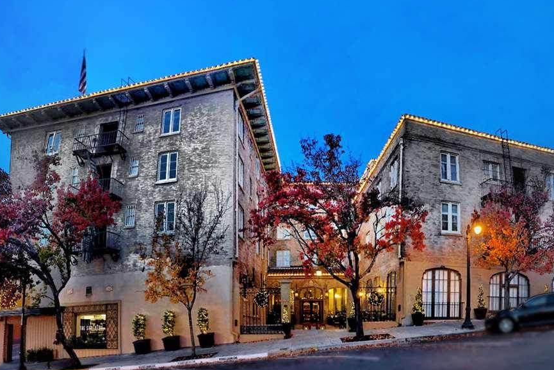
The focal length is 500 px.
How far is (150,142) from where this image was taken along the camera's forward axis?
3495 centimetres

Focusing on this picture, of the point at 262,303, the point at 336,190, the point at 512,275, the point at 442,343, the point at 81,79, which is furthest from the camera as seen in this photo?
the point at 81,79

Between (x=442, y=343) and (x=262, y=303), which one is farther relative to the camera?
(x=262, y=303)

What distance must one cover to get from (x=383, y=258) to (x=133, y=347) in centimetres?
1659

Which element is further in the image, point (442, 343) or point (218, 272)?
point (218, 272)

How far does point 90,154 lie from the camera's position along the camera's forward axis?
35.3m

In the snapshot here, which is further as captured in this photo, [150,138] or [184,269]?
[150,138]

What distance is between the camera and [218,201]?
31477 mm

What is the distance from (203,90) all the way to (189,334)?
16248 mm

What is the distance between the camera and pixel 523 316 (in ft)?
13.8

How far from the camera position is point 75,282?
33.6 m

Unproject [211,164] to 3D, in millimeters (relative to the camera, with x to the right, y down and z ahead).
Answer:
(-4386, -1364, 33163)

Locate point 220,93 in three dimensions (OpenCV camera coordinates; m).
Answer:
(-3.87, -6.29, 34.25)

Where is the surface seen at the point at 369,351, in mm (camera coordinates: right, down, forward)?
(2279, 4070, 12235)

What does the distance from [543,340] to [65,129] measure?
38310 millimetres

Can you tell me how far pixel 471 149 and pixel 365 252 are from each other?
14723 millimetres

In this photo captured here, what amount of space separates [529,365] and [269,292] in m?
26.9

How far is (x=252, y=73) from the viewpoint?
1326 inches

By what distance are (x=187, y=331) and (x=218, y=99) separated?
15.4 m

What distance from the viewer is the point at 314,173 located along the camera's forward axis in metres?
26.9

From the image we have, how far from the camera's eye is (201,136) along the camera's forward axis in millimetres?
33912

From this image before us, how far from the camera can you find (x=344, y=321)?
38223 mm

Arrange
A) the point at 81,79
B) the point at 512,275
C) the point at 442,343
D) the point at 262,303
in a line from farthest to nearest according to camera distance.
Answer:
the point at 81,79
the point at 262,303
the point at 512,275
the point at 442,343
